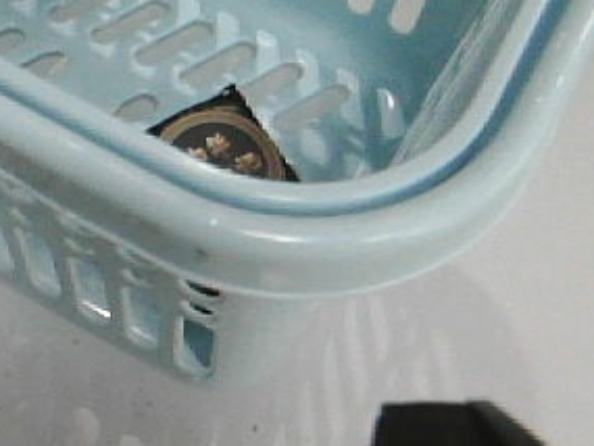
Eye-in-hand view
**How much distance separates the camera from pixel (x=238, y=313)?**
approximately 10.9in

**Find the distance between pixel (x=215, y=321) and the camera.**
approximately 11.5in

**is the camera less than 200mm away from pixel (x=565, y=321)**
nope

